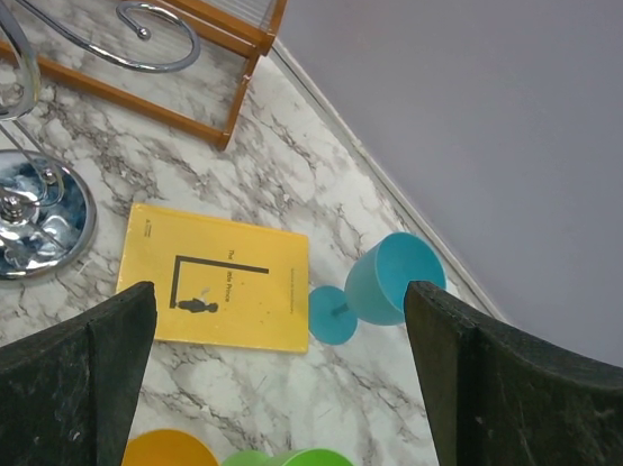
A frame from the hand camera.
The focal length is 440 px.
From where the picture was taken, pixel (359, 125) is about 0.70 meters away.
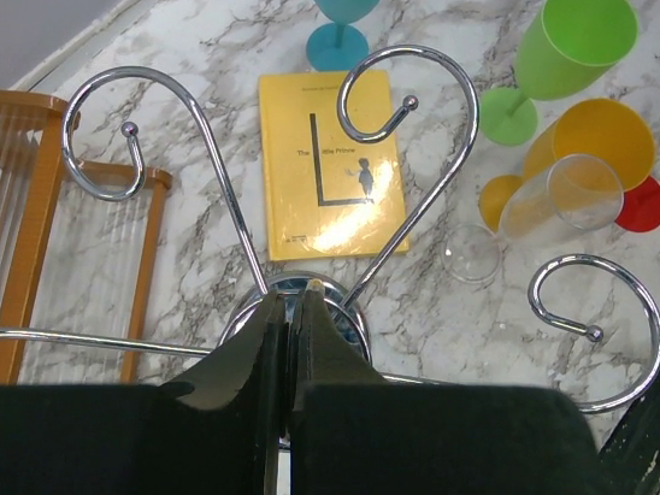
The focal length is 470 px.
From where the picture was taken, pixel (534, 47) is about 0.41 meters away.
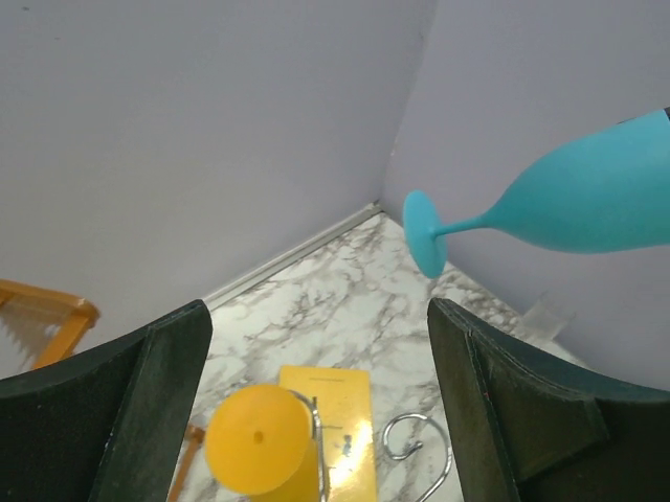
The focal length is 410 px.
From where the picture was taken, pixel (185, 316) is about 0.12 meters away.
